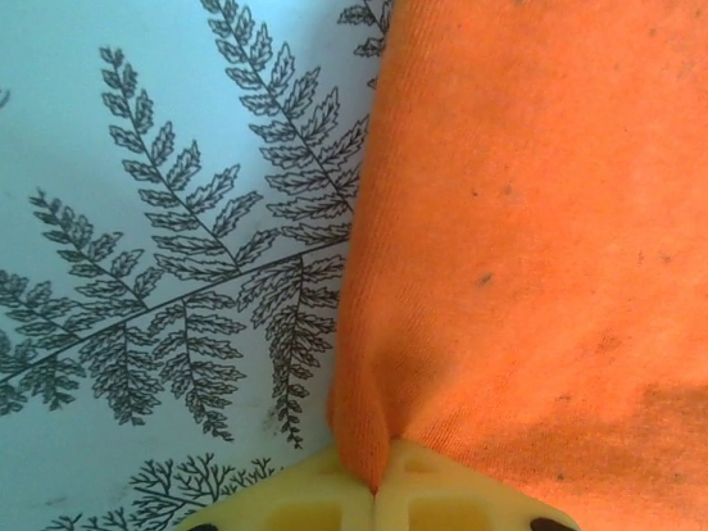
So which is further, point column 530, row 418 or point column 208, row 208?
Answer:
Point column 530, row 418.
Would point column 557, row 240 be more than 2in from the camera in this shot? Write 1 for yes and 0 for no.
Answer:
1
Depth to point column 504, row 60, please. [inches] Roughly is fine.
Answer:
3in.
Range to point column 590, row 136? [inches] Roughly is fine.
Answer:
4in.
